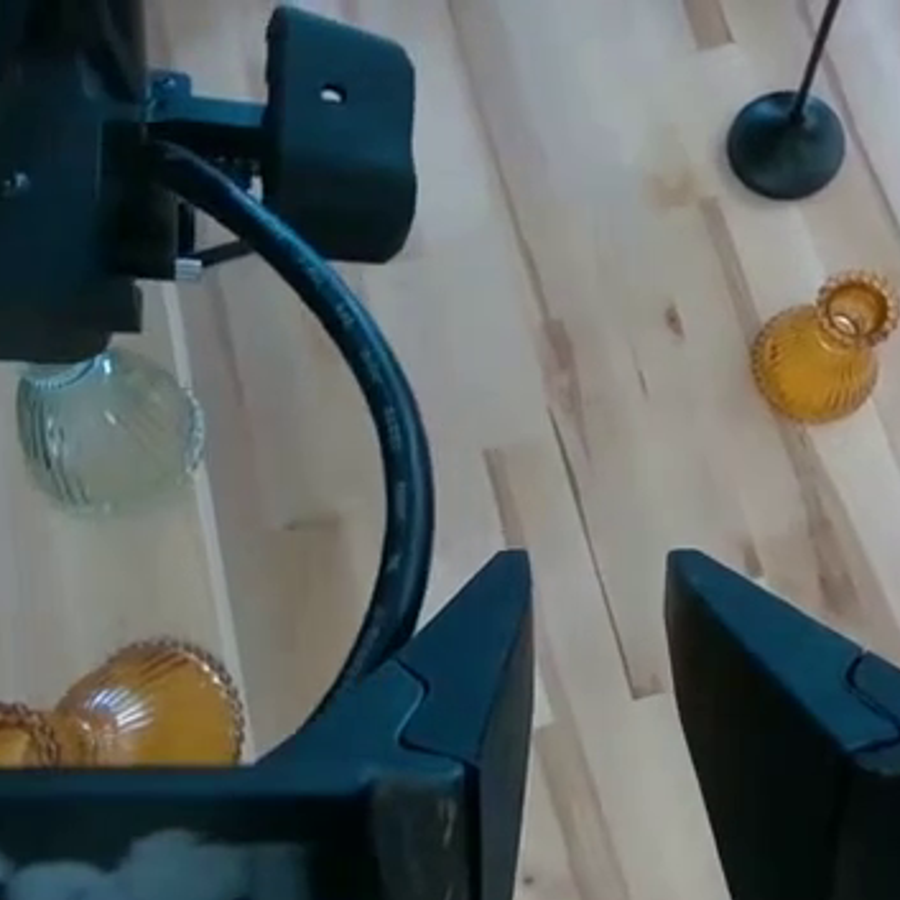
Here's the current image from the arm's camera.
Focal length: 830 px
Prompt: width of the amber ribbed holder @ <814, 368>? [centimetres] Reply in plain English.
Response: Just about 6.2 centimetres.

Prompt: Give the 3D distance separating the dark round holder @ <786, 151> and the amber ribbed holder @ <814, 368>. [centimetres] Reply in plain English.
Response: 13.9 centimetres or so.

